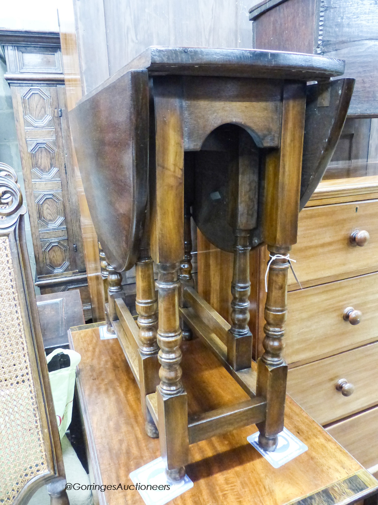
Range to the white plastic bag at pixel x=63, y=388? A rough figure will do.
124 cm.
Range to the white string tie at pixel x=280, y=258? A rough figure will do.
88 cm.
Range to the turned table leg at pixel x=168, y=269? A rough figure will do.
80 cm.
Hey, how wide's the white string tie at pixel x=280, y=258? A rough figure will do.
6 cm.
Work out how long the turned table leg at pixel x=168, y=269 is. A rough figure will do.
65 cm.
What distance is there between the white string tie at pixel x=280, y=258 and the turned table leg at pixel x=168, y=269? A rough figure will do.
21 cm.
